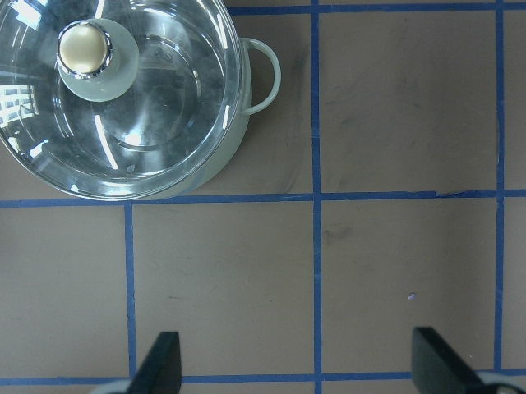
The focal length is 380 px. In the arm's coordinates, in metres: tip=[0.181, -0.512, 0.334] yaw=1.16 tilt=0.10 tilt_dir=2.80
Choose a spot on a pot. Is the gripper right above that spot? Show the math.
Pot: at (149, 88)
Spot straight below the gripper: (277, 244)
Gap right in the image ≈ -0.142 m
Gap up in the image ≈ 0.186 m
Image right, in the arm's axes = (cos(yaw), sin(yaw)) = (cos(1.16), sin(1.16)) = (0.399, 0.917)
Image up, in the arm's axes = (-sin(yaw), cos(yaw)) = (-0.917, 0.399)
Move = gap right × image right + gap up × image up = -0.142 × (0.399, 0.917) + 0.186 × (-0.917, 0.399) = (-0.227, -0.056) m
Goal = tip + move = (0.181, -0.512) + (-0.227, -0.056) = (-0.046, -0.568) m
Distance to move = √((-0.227)² + (-0.056)²) = 0.234 m
Lined up (within 0.02 m)? 0.234 ≥ 0.02, so no
